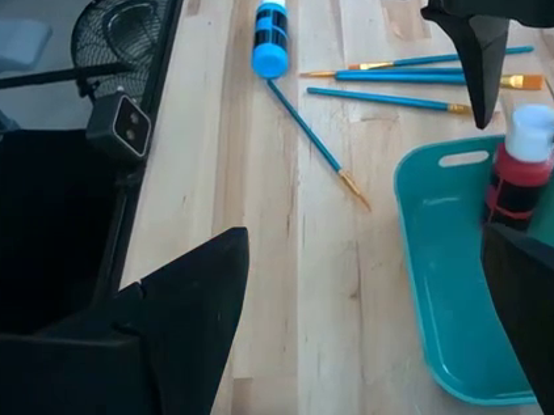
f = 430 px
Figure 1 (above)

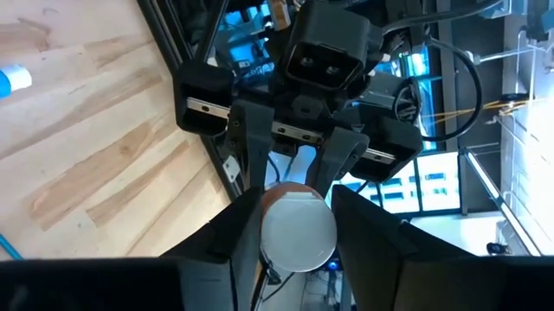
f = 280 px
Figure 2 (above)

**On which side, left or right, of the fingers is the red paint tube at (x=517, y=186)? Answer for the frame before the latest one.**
right

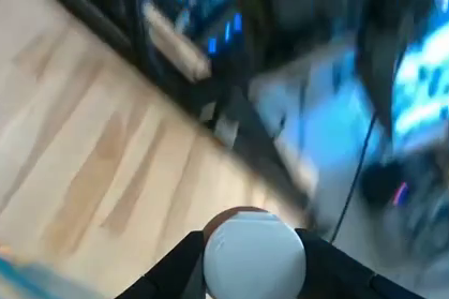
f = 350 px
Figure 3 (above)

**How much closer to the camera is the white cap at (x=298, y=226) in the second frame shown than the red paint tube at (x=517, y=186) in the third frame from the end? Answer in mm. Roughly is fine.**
153 mm

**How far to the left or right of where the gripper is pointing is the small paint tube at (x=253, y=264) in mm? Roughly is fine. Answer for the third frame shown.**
3 mm left

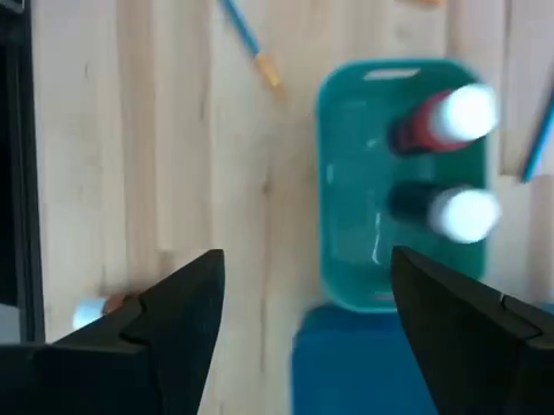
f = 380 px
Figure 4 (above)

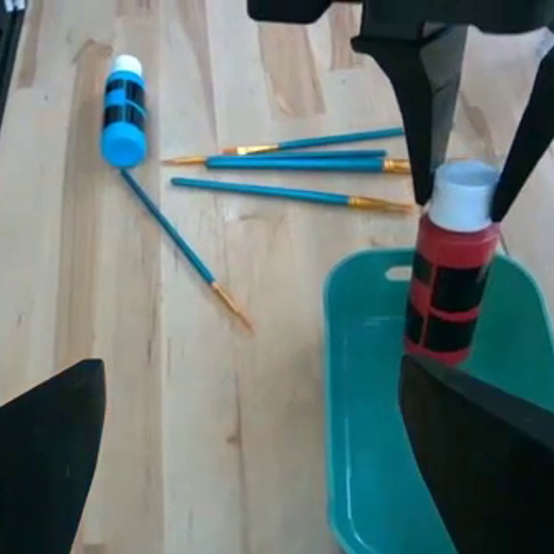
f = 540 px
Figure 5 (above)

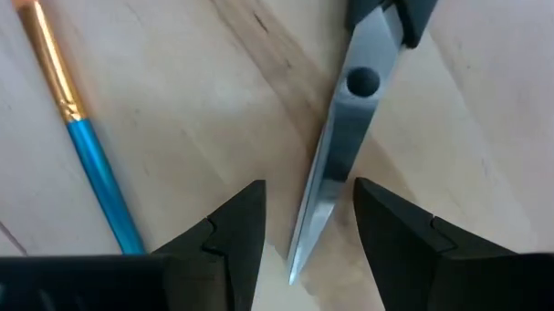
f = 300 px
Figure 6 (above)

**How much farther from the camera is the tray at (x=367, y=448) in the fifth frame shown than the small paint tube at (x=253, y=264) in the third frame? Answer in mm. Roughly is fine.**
196 mm

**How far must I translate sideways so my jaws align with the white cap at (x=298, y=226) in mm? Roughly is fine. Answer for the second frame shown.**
3 mm left

